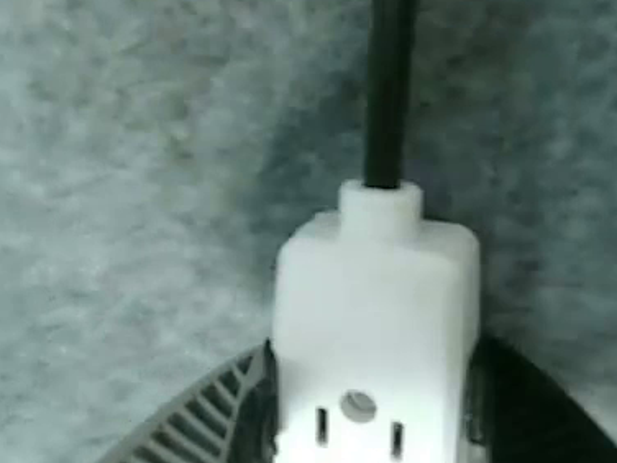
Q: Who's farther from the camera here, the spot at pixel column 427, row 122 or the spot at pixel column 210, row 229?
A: the spot at pixel column 210, row 229
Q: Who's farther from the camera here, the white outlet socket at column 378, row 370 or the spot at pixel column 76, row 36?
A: the spot at pixel column 76, row 36
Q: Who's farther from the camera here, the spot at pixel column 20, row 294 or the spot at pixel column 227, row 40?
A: the spot at pixel column 20, row 294
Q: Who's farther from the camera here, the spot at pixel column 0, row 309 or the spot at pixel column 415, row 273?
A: the spot at pixel column 0, row 309
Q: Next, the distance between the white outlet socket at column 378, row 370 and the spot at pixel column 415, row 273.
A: 1.7 cm
